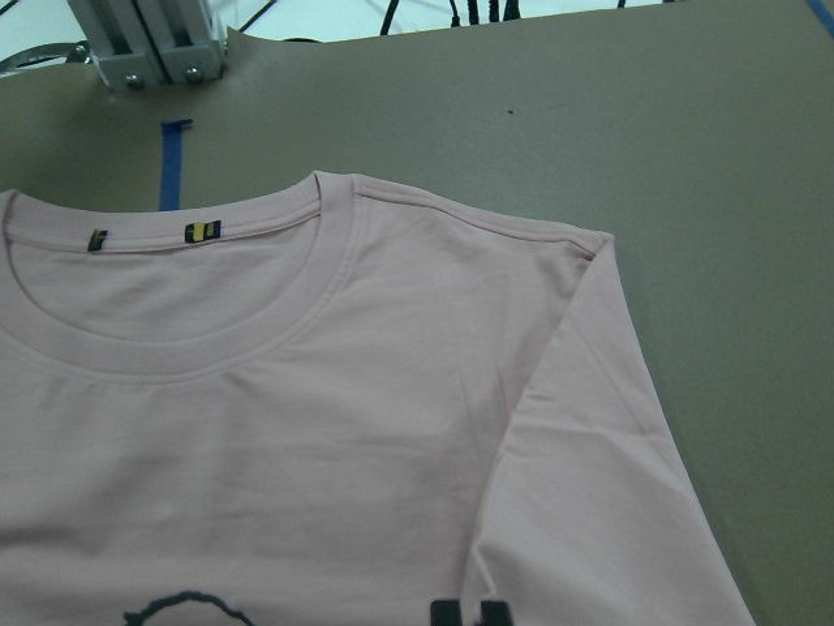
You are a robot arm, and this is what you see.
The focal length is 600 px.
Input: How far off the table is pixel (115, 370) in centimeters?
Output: Its height is 0.0 cm.
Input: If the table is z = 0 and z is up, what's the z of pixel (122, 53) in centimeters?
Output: It's 2.8 cm up.
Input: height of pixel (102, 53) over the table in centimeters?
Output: Its height is 3.0 cm.
